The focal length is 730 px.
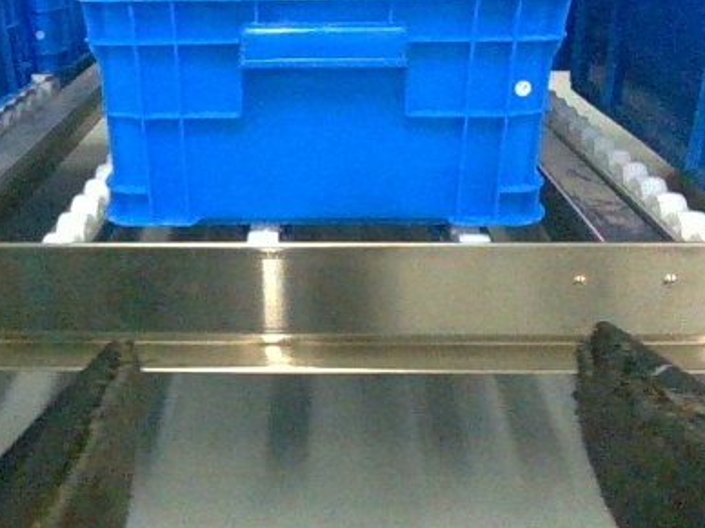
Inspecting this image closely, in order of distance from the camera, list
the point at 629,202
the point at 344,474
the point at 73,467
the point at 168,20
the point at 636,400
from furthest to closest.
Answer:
1. the point at 344,474
2. the point at 629,202
3. the point at 168,20
4. the point at 636,400
5. the point at 73,467

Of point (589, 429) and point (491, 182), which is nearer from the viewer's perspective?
point (589, 429)

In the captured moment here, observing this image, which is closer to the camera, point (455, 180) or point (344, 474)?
point (455, 180)

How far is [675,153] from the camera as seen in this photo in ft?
2.143

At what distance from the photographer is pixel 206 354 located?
0.466m

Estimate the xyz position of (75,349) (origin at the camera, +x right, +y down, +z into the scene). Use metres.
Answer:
(-0.185, 0.057, 0.468)

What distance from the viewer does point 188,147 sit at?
48.1 cm

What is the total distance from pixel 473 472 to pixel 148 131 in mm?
496

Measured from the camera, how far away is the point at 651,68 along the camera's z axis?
685 millimetres

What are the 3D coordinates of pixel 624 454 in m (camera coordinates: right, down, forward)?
(0.029, 0.020, 0.082)

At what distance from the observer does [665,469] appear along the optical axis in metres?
0.081

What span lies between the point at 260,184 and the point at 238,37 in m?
0.105

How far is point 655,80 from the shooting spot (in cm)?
68.5

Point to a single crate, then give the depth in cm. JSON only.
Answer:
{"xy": [320, 80], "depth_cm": 45.5}

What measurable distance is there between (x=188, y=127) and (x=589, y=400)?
42.3cm

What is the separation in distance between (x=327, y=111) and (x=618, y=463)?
0.407 metres

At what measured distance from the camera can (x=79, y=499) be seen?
7.5 cm

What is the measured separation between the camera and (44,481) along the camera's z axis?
70 millimetres
